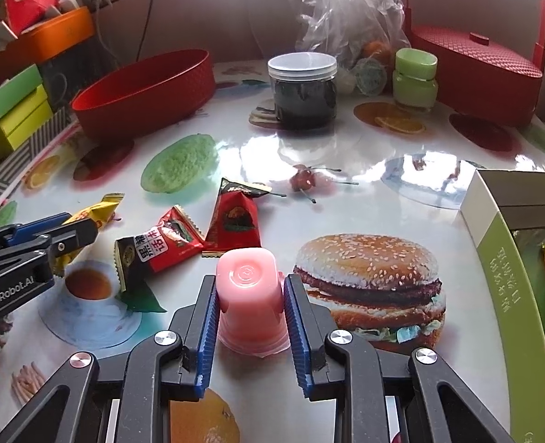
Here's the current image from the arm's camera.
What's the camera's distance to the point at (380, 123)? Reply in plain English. The point at (380, 123) is at a depth of 26.5 cm.
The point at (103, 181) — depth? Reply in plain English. The image puts the point at (103, 181) at a depth of 25.5 cm.
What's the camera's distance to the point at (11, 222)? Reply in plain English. In this image, the depth of the point at (11, 222) is roughly 23.2 cm.
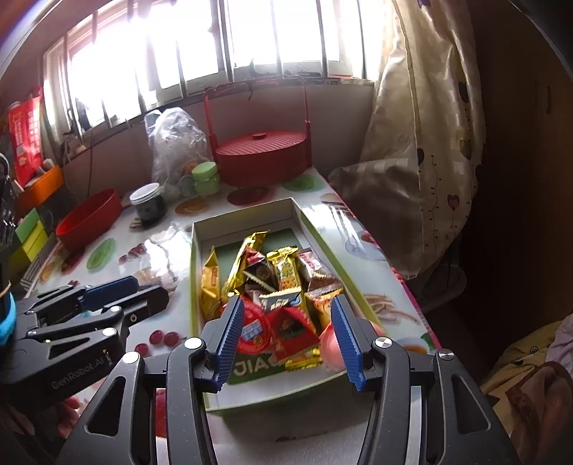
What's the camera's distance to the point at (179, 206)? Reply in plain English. The point at (179, 206) is at a depth of 41.8 cm.
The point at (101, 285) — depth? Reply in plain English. The image puts the point at (101, 285) at a depth of 13.0 cm.
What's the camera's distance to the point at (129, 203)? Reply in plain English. In this image, the depth of the point at (129, 203) is roughly 48.6 cm.
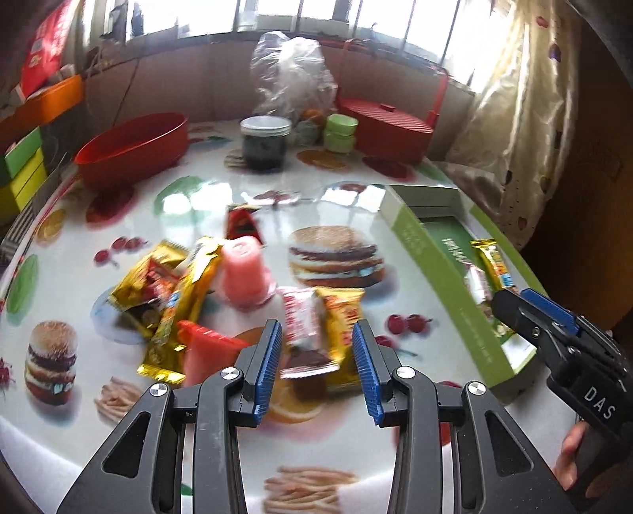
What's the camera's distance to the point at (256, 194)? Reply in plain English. The point at (256, 194) is at a depth of 27.8 cm.
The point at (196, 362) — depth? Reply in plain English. The image puts the point at (196, 362) at a depth of 12.3 cm.
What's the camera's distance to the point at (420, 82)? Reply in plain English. In this image, the depth of the point at (420, 82) is roughly 48.6 cm.
